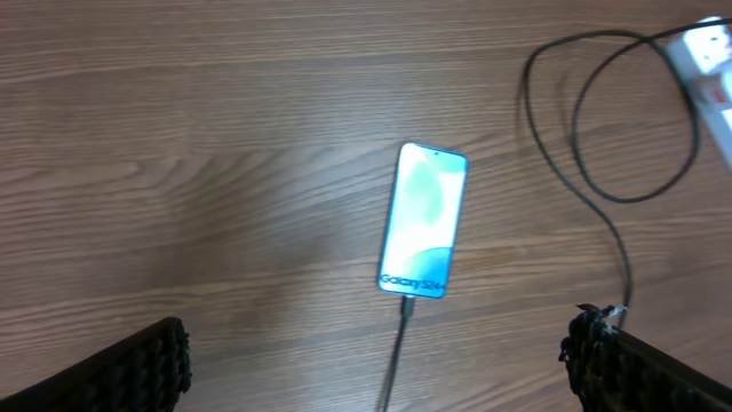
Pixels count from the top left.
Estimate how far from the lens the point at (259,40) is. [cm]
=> 37.2
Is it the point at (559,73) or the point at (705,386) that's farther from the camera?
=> point at (559,73)
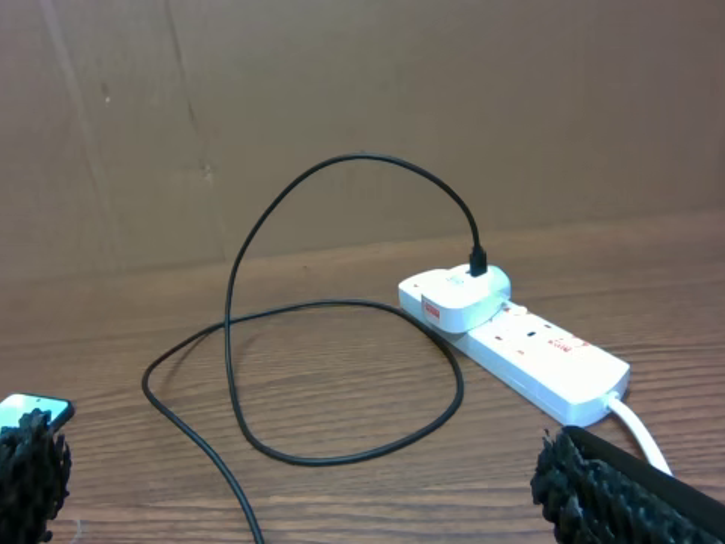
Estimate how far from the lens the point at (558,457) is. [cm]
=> 9.8
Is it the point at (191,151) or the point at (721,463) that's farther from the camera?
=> point at (191,151)
